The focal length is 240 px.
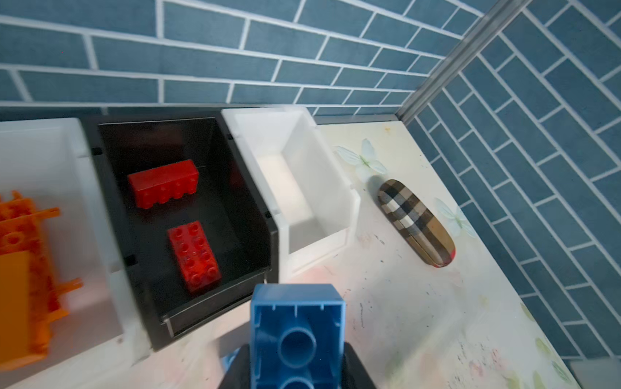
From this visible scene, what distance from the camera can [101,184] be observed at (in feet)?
0.563

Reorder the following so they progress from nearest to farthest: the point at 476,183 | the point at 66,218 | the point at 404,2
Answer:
the point at 66,218
the point at 404,2
the point at 476,183

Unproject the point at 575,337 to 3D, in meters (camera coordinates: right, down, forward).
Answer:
(0.523, 0.263, 0.502)

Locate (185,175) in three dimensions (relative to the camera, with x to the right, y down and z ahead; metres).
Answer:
(-0.135, -0.018, 0.255)

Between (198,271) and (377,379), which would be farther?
(377,379)

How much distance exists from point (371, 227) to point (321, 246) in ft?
0.468

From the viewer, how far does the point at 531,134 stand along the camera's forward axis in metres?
0.509

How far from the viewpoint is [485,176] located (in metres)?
0.576

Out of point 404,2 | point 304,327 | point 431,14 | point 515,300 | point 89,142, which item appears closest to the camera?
point 304,327

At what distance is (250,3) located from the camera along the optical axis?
273mm

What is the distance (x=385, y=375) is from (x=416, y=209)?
234 mm

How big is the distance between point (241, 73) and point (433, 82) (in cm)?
46.9

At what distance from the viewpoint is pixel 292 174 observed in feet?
1.229

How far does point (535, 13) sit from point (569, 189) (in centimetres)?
30.3

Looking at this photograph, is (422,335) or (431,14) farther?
(431,14)

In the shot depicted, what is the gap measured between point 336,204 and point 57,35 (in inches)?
12.46

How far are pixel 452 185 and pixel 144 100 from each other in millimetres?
653

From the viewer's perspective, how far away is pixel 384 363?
0.297 m

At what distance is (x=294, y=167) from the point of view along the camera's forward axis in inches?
14.53

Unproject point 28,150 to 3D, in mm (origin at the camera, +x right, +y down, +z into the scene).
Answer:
(-216, -32, 175)

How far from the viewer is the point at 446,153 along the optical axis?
62.8 cm

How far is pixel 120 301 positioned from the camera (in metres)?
0.149

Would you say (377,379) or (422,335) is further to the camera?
(422,335)
